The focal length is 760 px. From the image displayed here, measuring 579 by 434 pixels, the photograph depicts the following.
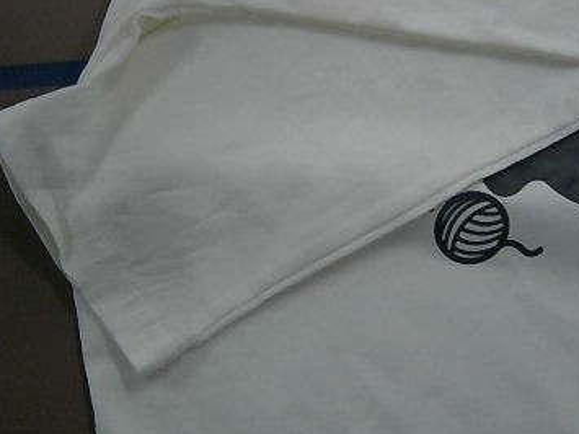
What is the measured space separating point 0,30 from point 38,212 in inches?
3.07

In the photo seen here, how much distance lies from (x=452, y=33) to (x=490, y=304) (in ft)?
0.384

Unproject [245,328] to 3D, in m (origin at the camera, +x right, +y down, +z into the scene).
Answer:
(-0.017, 0.044, 0.305)

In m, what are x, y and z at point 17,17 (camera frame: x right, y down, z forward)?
(-0.112, -0.082, 0.313)

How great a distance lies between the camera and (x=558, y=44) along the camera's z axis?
0.326m

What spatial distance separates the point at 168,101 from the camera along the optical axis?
0.312 meters

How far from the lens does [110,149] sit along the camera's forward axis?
30.8 centimetres

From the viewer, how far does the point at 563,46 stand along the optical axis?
326 mm

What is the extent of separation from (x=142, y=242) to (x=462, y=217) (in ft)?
0.428

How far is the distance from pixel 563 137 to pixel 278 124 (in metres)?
0.124

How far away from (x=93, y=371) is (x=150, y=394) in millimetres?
23

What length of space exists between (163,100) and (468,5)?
0.457 feet

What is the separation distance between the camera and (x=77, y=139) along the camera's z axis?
0.307 metres

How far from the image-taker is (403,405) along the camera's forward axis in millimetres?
305

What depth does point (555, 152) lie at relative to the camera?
1.051 ft

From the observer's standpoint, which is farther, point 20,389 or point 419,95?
point 419,95

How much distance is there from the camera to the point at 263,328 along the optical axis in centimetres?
30.5

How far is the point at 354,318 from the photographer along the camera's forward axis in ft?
1.009

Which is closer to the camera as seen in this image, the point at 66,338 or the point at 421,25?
the point at 66,338

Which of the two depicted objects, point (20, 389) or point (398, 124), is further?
point (398, 124)

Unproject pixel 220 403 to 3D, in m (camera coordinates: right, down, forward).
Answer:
(-0.026, 0.072, 0.301)
